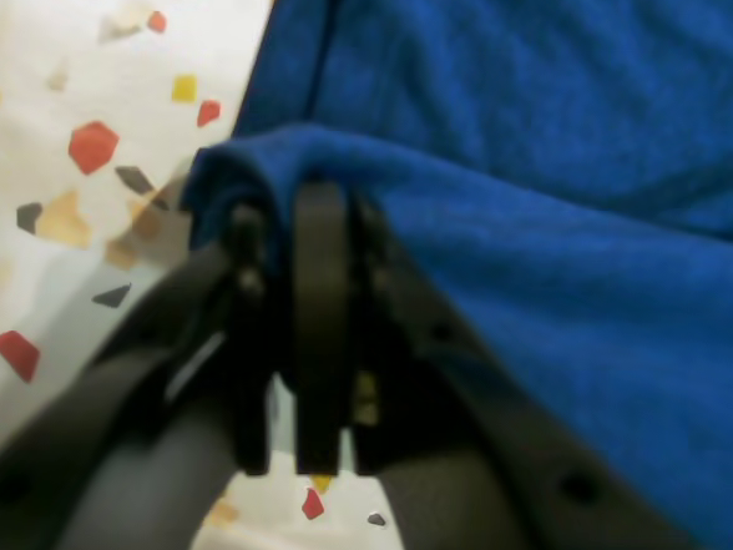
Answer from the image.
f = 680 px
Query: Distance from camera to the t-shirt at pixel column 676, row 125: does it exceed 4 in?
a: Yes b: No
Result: a: Yes
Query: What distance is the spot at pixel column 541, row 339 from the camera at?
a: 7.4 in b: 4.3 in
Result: a: 7.4 in
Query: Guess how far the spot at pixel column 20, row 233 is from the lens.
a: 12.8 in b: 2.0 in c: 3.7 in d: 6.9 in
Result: d: 6.9 in
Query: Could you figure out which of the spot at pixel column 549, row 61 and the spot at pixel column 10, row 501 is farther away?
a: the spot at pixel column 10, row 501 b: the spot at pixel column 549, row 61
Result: b: the spot at pixel column 549, row 61
